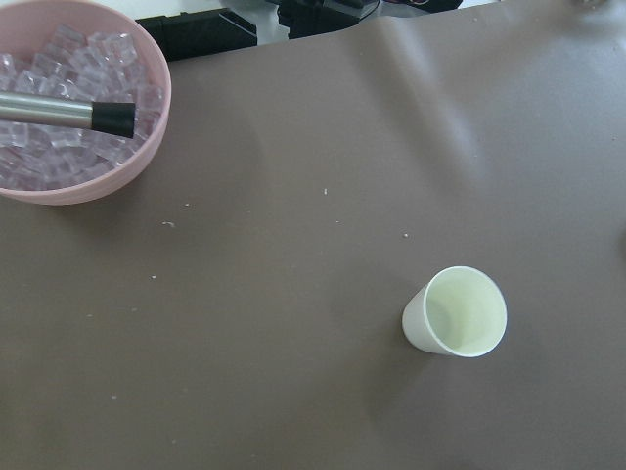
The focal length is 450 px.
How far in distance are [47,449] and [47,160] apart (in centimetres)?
24.9

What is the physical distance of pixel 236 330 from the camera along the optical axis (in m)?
0.435

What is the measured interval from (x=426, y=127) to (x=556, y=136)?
172 mm

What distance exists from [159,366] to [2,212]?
0.699 feet

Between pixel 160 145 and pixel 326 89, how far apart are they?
0.201m

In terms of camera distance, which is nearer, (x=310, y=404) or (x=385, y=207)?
(x=310, y=404)

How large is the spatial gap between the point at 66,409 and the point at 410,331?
0.316 meters

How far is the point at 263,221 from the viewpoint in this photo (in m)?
0.474

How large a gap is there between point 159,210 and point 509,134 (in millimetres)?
421

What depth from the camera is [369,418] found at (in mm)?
429

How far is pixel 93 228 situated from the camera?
444 millimetres

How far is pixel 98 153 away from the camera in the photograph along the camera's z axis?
1.371 ft

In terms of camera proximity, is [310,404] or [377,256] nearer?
[310,404]

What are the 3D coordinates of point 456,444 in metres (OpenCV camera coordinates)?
(0.136, 0.197, 0.434)

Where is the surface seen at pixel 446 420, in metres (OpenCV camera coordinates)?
(0.129, 0.177, 0.440)

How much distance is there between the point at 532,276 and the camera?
0.505 m

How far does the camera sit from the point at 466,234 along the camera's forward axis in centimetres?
50.8

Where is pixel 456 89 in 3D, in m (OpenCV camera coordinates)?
(0.179, -0.186, 0.571)

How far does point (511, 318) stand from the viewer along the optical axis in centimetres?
48.5

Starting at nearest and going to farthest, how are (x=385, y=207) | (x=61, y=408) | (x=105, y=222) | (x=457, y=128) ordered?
(x=61, y=408)
(x=105, y=222)
(x=385, y=207)
(x=457, y=128)

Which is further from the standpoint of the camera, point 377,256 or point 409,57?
point 409,57

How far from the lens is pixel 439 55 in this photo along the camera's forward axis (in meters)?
0.584

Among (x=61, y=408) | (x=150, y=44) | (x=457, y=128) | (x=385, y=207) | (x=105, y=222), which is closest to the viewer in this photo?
(x=61, y=408)
